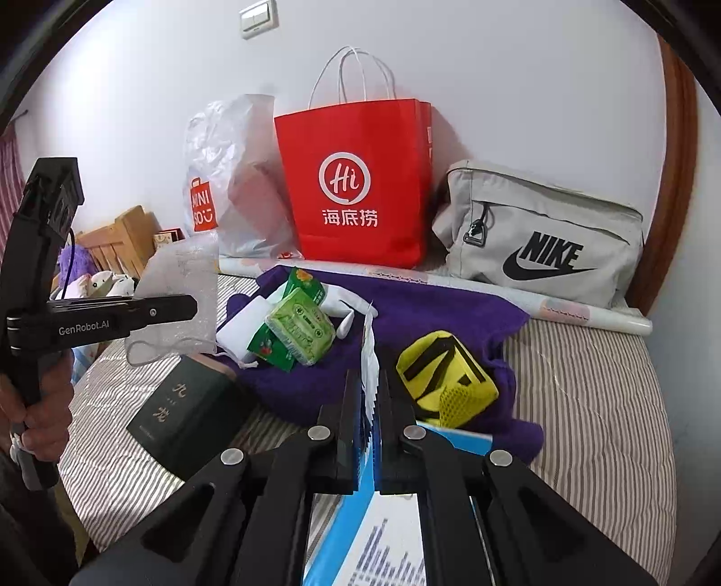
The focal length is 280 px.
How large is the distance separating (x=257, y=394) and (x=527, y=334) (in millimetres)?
330

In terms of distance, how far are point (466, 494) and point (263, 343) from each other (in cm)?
28.2

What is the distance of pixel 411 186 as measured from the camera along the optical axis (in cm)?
36.5

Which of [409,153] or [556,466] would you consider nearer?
[556,466]

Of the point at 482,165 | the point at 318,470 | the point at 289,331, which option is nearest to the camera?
the point at 318,470

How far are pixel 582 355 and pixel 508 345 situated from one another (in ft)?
0.37

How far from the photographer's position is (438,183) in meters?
0.42

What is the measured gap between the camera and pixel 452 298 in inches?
13.66

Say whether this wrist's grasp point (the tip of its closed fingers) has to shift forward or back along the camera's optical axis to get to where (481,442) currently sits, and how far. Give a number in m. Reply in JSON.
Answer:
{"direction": "forward", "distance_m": 0.040}

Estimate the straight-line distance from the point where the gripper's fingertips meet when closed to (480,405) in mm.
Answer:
111

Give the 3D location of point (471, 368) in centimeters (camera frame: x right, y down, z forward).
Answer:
(8.7, 5.1, 21.6)

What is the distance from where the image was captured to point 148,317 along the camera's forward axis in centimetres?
13.8

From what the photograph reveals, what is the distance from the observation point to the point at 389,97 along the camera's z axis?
0.37m

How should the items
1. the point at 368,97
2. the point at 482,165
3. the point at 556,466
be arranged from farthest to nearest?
the point at 368,97 → the point at 482,165 → the point at 556,466

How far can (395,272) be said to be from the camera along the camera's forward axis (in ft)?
1.28

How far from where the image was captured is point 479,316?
32.1 centimetres

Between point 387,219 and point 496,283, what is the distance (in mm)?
187

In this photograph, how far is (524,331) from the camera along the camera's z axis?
32.6 centimetres

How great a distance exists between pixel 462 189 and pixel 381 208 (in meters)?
0.12

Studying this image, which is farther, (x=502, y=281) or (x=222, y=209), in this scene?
(x=222, y=209)

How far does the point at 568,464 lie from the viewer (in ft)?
0.59

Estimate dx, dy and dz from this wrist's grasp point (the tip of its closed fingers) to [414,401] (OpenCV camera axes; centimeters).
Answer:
(3.9, 4.2, 8.9)

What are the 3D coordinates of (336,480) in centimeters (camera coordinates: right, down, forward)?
(-0.8, 4.7, 6.5)

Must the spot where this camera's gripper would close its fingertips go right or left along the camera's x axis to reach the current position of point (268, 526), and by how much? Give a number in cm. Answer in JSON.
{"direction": "left", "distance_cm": 2.2}

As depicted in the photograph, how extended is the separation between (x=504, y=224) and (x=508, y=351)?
6.62 inches

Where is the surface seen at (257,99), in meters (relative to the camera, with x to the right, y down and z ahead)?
(-0.189, -0.359, 0.355)
